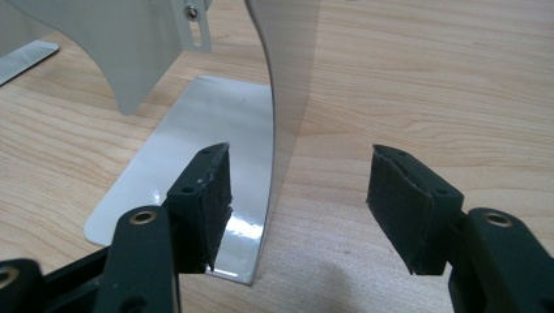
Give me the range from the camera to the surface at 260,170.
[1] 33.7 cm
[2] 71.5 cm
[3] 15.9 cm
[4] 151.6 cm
[3] 15.9 cm
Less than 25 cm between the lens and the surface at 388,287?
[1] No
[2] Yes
[2] Yes
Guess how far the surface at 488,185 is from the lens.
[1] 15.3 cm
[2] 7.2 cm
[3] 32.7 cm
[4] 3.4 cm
[1] 15.3 cm
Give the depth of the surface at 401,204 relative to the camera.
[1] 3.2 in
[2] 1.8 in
[1] 3.2 in
